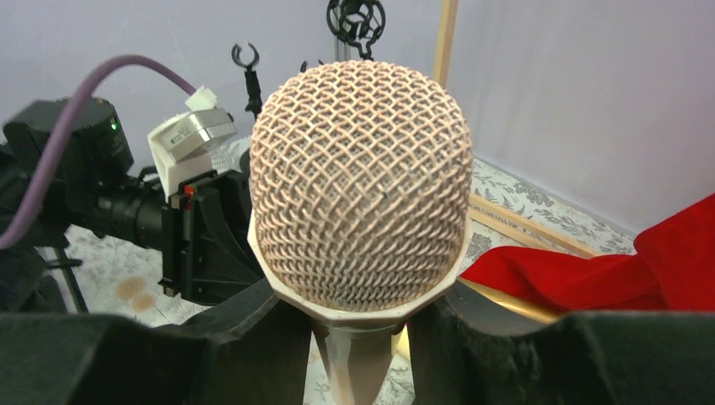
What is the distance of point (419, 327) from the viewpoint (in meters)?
0.095

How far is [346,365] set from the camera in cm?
11.2

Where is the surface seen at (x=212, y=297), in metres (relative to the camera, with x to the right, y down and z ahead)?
(-0.126, 0.077, 0.310)

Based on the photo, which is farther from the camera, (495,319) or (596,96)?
(596,96)

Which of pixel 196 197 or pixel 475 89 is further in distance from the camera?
pixel 475 89

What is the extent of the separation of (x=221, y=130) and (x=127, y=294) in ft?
1.224

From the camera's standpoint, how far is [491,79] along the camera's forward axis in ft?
2.241

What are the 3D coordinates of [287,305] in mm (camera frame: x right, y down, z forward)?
(-19, 25, 92)

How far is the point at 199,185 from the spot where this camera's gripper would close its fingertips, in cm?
18.9

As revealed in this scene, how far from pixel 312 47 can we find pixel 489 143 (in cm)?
47.7

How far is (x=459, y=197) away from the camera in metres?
0.070

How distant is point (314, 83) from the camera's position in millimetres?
70

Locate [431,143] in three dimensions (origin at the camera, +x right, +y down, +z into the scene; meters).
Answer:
(0.013, -0.011, 0.065)

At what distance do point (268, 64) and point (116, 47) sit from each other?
0.975ft

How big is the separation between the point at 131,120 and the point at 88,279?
31.2 centimetres

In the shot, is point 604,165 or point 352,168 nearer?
point 352,168

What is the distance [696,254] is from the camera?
26.0 cm

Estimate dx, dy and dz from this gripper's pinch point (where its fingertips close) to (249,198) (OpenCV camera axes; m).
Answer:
(-0.099, -0.025, 0.176)

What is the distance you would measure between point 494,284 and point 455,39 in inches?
18.55

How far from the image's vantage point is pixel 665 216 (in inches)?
22.48

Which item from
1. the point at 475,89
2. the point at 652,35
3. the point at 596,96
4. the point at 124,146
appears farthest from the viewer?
the point at 475,89

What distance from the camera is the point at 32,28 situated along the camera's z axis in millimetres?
536

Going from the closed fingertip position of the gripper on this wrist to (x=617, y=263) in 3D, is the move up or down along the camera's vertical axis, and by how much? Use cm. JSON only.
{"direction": "down", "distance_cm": 3.5}

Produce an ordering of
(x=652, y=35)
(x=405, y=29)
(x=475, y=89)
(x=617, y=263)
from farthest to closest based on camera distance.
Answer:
(x=405, y=29)
(x=475, y=89)
(x=652, y=35)
(x=617, y=263)

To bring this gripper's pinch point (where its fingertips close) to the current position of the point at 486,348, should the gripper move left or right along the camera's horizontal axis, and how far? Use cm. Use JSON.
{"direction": "right", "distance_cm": 1.7}

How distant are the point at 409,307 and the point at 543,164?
702mm

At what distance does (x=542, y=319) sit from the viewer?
0.455 metres
